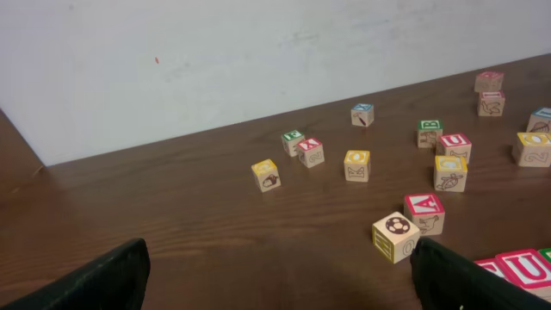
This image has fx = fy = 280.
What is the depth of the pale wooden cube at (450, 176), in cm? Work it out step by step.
True size ≈ 4.1 cm
Opposite edges: (450, 156), (450, 191)
Apparent size = 191 - 156 = 35 px
Distance = focal length · true size / apparent size = 280 · 4.1 / 35 = 32.8 cm
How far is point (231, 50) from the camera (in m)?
0.545
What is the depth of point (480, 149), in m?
0.372
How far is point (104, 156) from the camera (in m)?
0.641
